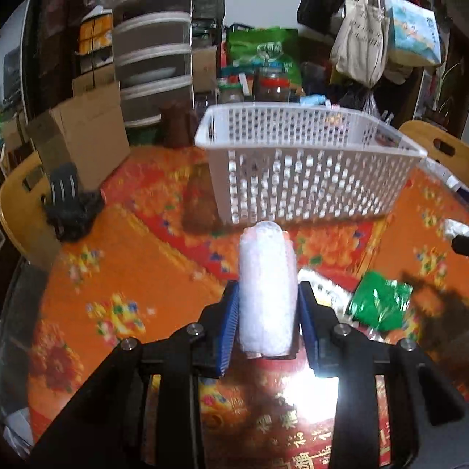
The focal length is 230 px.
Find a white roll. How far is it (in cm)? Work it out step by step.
Position in the image: (268, 286)
Endpoints: (239, 289), (297, 289)
Apparent span = 297 − 239 = 58 px
Actual span ≈ 3.1 cm
Distance = focal length × actual span / apparent span = 230 × 3.1 / 58 = 12.3 cm
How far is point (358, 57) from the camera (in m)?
0.645
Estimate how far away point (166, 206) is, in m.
0.324
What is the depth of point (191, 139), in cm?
50.1
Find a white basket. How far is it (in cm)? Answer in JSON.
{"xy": [306, 170], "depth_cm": 23.6}
